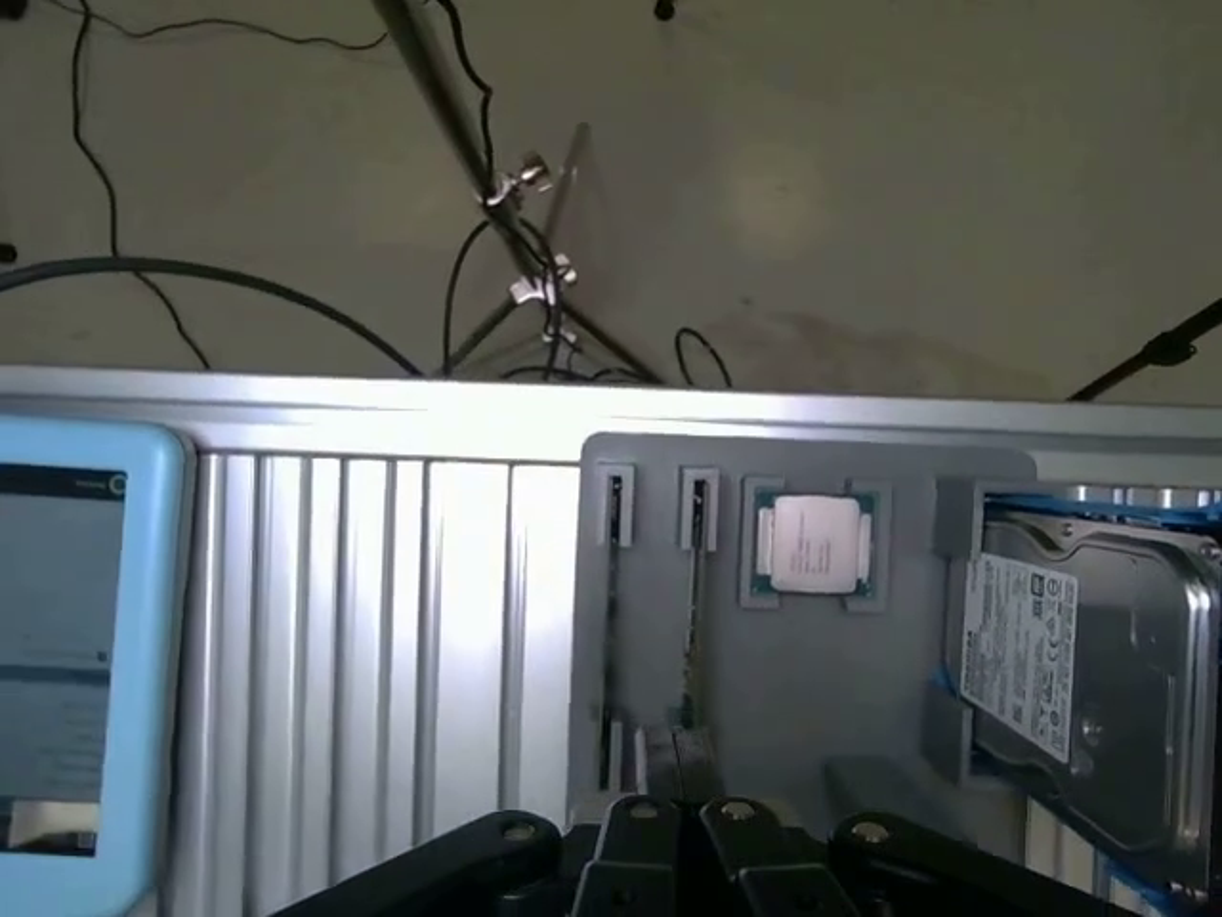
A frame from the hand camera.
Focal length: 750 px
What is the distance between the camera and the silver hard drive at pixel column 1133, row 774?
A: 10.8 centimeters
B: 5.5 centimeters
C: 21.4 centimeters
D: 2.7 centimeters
C
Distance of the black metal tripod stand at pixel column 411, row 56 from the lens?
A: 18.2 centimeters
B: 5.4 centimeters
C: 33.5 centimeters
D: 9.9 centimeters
C
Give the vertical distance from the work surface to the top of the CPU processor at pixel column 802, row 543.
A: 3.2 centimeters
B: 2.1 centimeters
B
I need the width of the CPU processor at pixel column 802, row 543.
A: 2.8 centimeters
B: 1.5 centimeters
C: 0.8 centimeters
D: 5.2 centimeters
D
